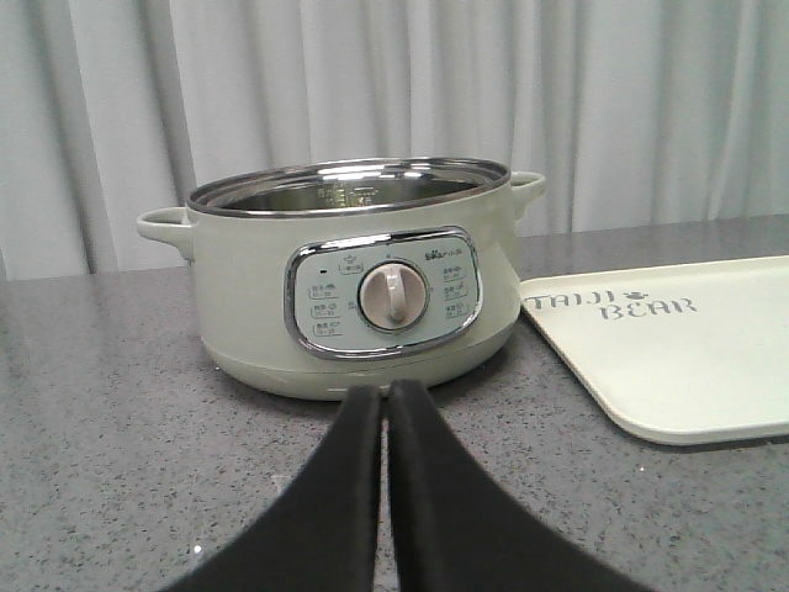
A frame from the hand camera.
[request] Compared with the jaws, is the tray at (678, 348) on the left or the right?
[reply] right
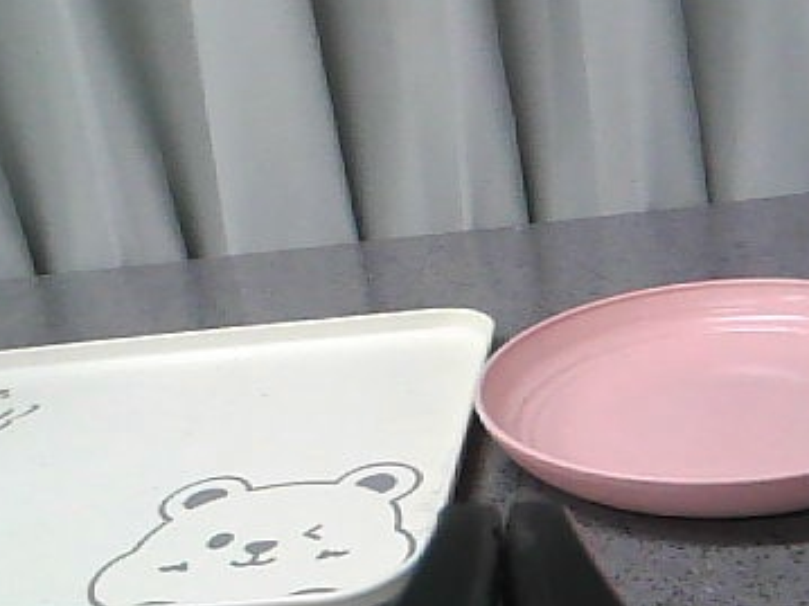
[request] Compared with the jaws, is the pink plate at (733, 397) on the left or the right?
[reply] right
